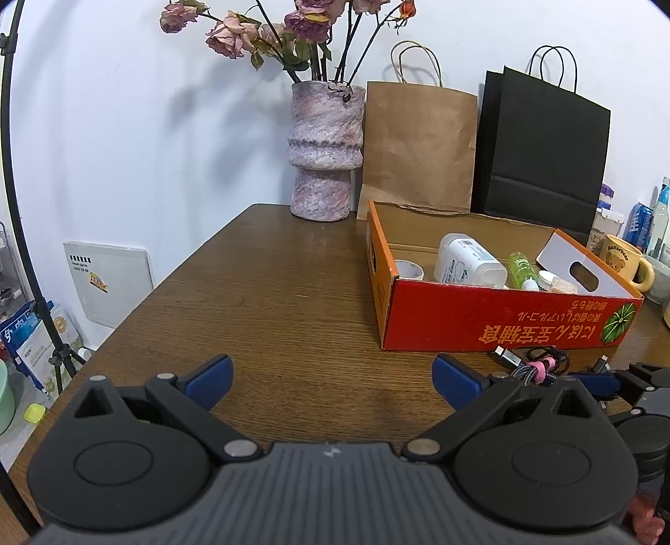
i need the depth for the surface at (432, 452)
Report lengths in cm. Roughly 5.8 cm.
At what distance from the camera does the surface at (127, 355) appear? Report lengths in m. About 0.222 m from the camera.
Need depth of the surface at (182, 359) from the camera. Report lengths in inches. 9.1 in or so.
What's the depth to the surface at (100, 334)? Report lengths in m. That's 0.951 m.
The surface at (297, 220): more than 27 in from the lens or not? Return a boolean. False
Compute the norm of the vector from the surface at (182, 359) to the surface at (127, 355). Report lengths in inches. My estimate is 2.1 in.
